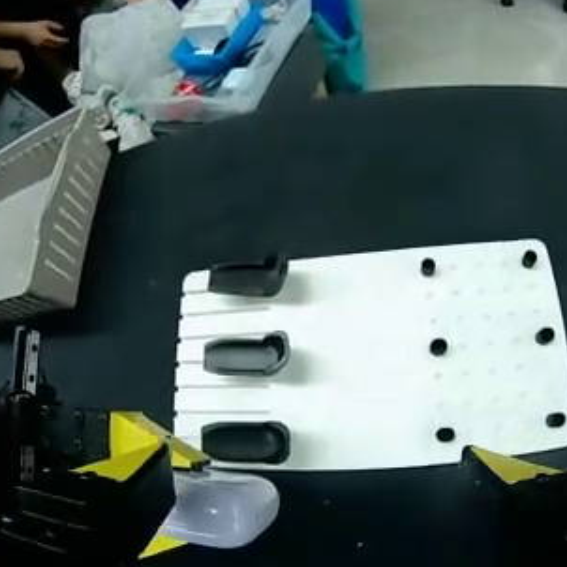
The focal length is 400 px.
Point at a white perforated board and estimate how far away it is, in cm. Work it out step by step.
Location: (365, 398)
Edge pixels: (359, 256), (380, 469)
Span in the image = √((380 − 359)² + (469 − 256)²) = 214 px
True span ≈ 15.6 cm
Distance = focal length × true span / span in the image = 400 × 15.6 / 214 = 29.2 cm
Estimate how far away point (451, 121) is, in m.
0.339
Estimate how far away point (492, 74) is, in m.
1.314
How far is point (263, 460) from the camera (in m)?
0.235
